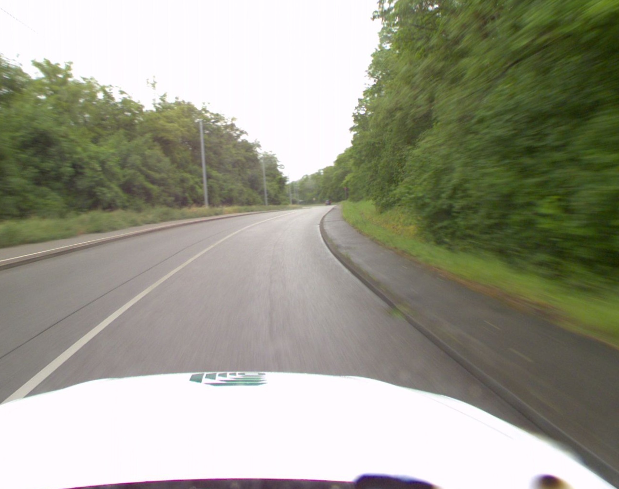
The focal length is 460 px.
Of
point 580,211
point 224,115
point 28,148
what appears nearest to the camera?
point 580,211

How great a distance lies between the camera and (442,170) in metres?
13.1

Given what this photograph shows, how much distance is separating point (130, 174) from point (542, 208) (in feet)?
89.1

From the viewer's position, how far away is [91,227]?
19.9 m

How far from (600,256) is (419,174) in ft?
18.6

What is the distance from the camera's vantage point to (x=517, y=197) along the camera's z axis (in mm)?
9075

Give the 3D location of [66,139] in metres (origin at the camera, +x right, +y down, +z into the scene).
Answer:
(-14.13, -5.93, 24.36)

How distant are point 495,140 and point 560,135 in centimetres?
121

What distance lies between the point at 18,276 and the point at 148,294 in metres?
3.52

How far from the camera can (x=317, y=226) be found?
79.0ft

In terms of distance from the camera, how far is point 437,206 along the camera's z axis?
12835mm

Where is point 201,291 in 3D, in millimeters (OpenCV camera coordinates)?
(-1821, 756, 7501)

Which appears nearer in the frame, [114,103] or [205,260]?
[205,260]

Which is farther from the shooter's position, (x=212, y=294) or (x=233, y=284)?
(x=233, y=284)

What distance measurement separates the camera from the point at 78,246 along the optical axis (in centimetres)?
1312

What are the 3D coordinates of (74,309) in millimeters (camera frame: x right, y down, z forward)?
(-3273, 905, 6035)

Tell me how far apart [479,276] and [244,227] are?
16701 mm

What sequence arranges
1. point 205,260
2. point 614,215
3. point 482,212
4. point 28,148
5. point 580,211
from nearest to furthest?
point 614,215 < point 580,211 < point 482,212 < point 205,260 < point 28,148

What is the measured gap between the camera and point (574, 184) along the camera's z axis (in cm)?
857

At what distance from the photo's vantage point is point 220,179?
53975 mm

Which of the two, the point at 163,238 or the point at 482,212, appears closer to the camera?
the point at 482,212

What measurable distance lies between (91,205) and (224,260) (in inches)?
692

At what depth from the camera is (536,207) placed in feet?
29.2
